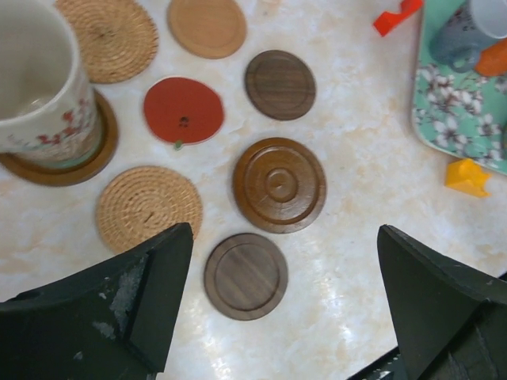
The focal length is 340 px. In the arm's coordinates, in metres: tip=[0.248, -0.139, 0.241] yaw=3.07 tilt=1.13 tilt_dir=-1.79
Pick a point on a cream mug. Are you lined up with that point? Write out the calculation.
Cream mug: pixel (16, 90)
Where the gripper would land if lowered vertically: (219, 256)
Gap right in the image ≈ -0.185 m
Gap up in the image ≈ 0.133 m
Image right, in the arm's axes = (cos(yaw), sin(yaw)) = (cos(3.07), sin(3.07)) = (-0.997, 0.072)
Image up, in the arm's axes = (-sin(yaw), cos(yaw)) = (-0.072, -0.997)
Move = gap right × image right + gap up × image up = -0.185 × (-0.997, 0.072) + 0.133 × (-0.072, -0.997) = (0.175, -0.146) m
Goal = tip + move = (0.248, -0.139) + (0.175, -0.146) = (0.423, -0.285) m
Length of the move = √(0.175² + (-0.146)²) = 0.228 m
Lined up (within 0.02 m)? 0.228 ≥ 0.02, so no
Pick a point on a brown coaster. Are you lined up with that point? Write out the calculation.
Brown coaster: pixel (247, 268)
Where the gripper would land if lowered vertically: (219, 256)
Gap right in the image ≈ 0.030 m
Gap up in the image ≈ -0.013 m
Image right, in the arm's axes = (cos(yaw), sin(yaw)) = (cos(3.07), sin(3.07)) = (-0.997, 0.072)
Image up, in the arm's axes = (-sin(yaw), cos(yaw)) = (-0.072, -0.997)
Move = gap right × image right + gap up × image up = 0.030 × (-0.997, 0.072) + (-0.013) × (-0.072, -0.997) = (-0.029, 0.015) m
Goal = tip + move = (0.248, -0.139) + (-0.029, 0.015) = (0.219, -0.124) m
Length of the move = √((-0.029)² + 0.015²) = 0.033 m
Lined up (within 0.02 m)? 0.033 ≥ 0.02, so no
